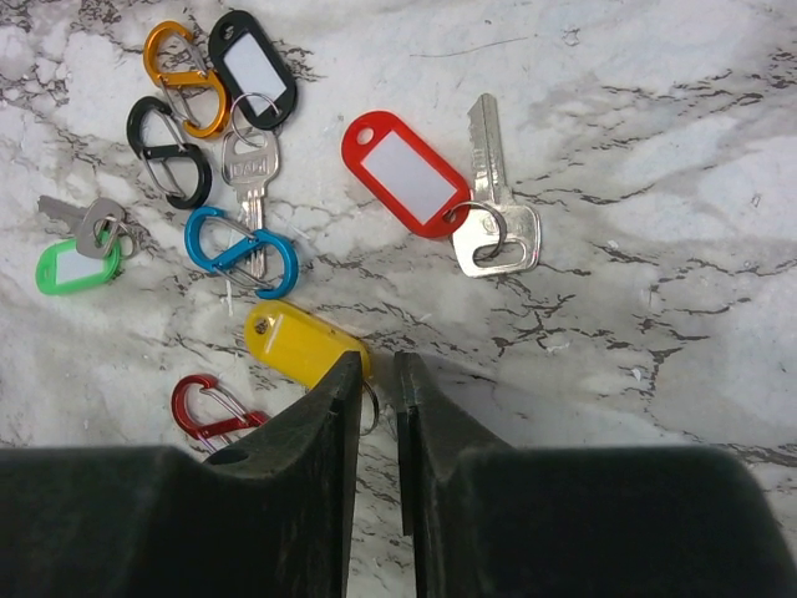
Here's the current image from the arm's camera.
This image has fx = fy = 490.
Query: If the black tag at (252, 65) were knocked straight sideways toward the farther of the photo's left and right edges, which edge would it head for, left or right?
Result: right
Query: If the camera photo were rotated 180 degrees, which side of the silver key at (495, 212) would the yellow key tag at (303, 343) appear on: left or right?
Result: right
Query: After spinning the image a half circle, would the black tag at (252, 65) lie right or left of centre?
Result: right
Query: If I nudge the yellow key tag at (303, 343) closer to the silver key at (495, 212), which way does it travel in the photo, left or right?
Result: right
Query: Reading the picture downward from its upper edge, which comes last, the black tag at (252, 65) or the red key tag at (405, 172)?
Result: the red key tag
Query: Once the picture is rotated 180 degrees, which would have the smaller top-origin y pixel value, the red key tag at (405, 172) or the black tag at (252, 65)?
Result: the red key tag
